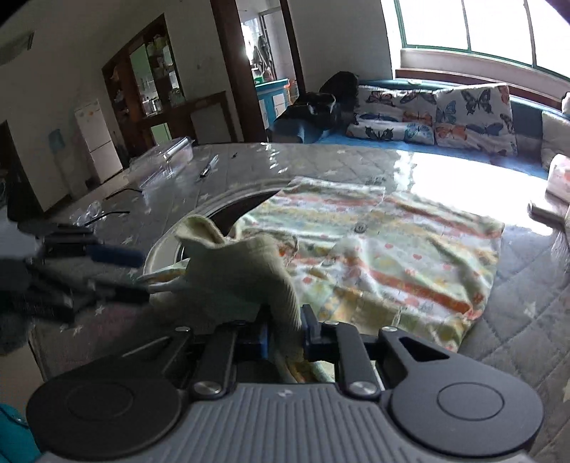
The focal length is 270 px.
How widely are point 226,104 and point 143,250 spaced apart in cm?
272.9

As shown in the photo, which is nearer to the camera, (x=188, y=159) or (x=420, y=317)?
(x=420, y=317)

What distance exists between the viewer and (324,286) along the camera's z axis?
243mm

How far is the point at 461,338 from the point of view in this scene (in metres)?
0.164

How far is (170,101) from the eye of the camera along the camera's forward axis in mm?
2567

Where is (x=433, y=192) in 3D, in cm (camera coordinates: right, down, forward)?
(22.8, -8.4, 35.4)

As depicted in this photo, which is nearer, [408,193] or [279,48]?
[408,193]

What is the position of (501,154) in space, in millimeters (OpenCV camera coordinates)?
(1362, -580, 1168)

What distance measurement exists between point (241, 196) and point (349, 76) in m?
1.721

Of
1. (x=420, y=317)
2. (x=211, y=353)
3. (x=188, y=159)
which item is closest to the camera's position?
(x=211, y=353)

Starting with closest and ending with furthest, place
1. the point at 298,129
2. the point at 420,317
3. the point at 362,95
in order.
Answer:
the point at 420,317 < the point at 298,129 < the point at 362,95

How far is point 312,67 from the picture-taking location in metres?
1.868

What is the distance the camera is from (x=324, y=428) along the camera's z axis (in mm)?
44

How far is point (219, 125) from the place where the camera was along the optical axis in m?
2.784

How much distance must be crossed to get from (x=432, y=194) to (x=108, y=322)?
47.7 centimetres

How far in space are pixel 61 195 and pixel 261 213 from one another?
16.817ft

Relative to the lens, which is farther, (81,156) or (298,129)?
(81,156)

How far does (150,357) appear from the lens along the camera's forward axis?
0.073 metres

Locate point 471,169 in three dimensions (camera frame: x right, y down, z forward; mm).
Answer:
(355, -147, 395)

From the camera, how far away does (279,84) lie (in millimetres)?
3218

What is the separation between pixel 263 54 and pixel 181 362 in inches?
177.09

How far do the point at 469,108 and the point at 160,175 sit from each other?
1.779 meters

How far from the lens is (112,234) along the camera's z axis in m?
0.447
